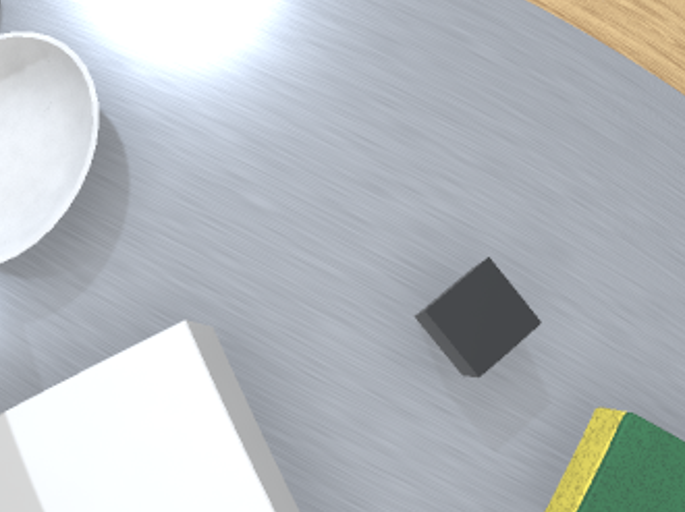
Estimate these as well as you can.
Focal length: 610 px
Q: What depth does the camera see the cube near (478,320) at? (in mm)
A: Maybe 249 millimetres.
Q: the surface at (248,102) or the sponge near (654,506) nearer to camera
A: the sponge near (654,506)
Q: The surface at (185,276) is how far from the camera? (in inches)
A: Around 11.3 inches.
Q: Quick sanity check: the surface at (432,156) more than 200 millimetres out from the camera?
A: Yep
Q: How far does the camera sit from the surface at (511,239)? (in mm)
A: 292 millimetres from the camera.
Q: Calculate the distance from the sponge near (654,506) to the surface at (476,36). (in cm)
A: That's roughly 25.0 centimetres.
